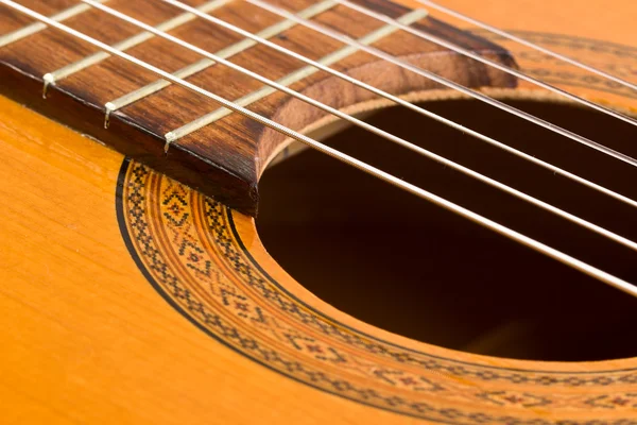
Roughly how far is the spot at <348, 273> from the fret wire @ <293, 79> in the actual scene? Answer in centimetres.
roughly 4 cm
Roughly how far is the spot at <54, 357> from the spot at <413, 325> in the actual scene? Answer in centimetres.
roughly 9 cm
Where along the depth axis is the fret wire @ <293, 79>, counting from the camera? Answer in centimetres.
roughly 27 cm
